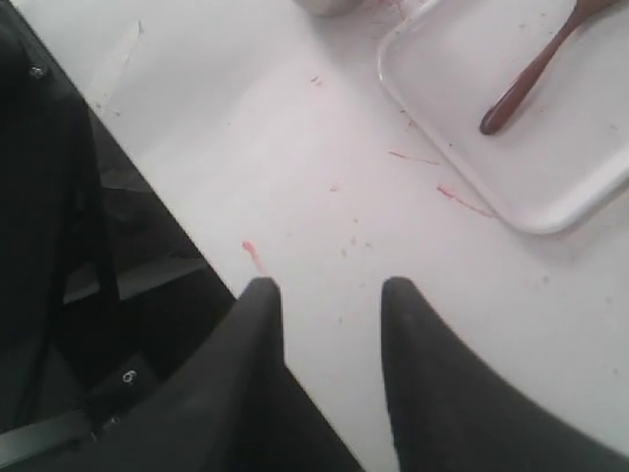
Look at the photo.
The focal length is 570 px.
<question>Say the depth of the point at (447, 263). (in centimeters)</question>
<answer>39.0cm.</answer>
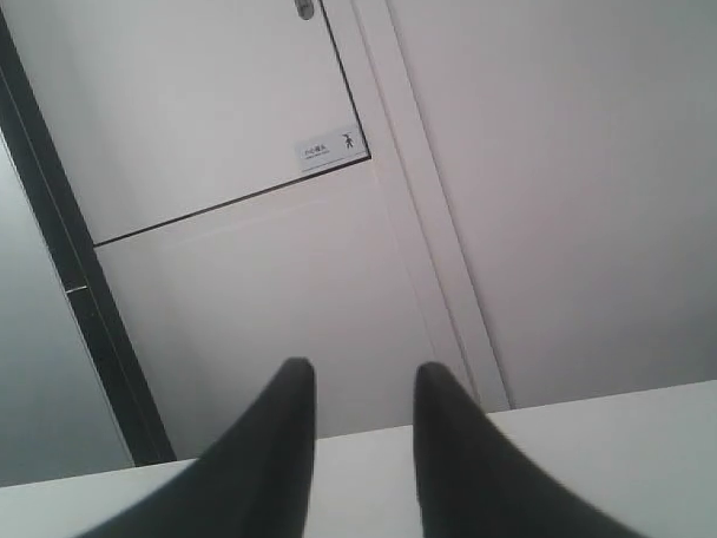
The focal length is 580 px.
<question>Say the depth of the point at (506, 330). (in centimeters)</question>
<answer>116.7cm.</answer>
